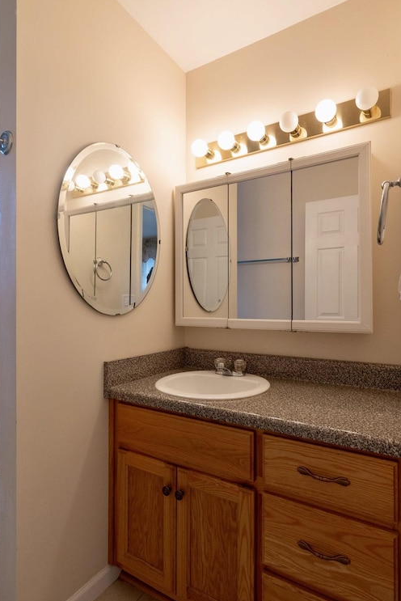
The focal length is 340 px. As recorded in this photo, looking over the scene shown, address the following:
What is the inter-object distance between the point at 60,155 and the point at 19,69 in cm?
27

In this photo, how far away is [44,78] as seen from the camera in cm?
123

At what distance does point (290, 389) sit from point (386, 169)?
99 centimetres

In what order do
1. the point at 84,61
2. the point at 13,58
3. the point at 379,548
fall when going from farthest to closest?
the point at 84,61 > the point at 13,58 > the point at 379,548

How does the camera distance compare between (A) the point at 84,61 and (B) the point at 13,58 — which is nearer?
(B) the point at 13,58

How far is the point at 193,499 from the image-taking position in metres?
1.23

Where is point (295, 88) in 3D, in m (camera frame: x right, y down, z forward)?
(0.46, -1.01, 1.63)

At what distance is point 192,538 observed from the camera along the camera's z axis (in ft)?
4.04

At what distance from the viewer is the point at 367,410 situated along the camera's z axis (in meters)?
1.10

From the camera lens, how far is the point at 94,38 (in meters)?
1.43

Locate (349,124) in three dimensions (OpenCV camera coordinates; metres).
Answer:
(0.65, -0.76, 1.47)

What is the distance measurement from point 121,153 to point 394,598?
5.88 ft

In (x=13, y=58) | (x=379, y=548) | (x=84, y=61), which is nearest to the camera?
(x=379, y=548)

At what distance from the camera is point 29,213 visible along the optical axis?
3.88ft

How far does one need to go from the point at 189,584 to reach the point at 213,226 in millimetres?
1521

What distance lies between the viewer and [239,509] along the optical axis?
1.12 meters

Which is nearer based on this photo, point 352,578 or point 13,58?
point 352,578

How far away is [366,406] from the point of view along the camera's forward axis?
1.15 m

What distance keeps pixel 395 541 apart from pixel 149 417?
86 centimetres

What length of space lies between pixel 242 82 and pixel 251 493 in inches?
74.4

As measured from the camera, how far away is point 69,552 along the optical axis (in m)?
1.30

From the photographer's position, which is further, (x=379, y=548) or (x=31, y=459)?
(x=31, y=459)

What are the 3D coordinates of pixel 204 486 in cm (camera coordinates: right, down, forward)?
(2, 65, 120)
